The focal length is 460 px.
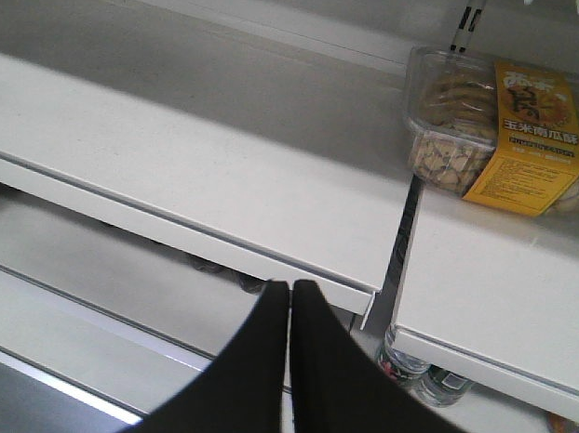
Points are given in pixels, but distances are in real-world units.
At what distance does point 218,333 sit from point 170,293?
0.105m

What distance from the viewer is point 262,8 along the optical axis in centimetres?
63.6

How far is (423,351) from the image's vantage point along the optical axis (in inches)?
14.87

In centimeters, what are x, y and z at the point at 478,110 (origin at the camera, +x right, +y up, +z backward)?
(17.8, 10.1, -43.3)

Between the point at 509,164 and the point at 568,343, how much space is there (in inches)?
6.06

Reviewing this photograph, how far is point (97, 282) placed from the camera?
754 mm

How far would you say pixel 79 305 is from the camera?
735mm

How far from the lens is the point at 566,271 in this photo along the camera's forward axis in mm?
426

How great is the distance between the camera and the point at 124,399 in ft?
2.182

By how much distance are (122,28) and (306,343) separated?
716mm

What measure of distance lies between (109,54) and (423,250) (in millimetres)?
496

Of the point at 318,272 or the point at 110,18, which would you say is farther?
the point at 110,18

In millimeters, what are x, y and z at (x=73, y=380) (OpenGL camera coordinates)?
(-310, -236, -682)

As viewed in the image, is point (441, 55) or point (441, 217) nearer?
point (441, 217)

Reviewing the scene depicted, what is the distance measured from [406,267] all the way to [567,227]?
0.179 meters

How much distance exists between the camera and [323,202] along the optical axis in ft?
1.511

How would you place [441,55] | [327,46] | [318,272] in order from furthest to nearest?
[327,46], [441,55], [318,272]

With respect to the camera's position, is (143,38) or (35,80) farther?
(143,38)

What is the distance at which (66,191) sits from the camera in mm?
471

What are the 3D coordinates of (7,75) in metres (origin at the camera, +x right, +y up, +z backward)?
(-0.371, 0.186, -0.610)

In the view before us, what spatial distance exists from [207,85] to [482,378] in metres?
0.440

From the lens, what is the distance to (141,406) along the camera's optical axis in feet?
2.142

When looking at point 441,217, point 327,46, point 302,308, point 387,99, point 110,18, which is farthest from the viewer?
point 110,18
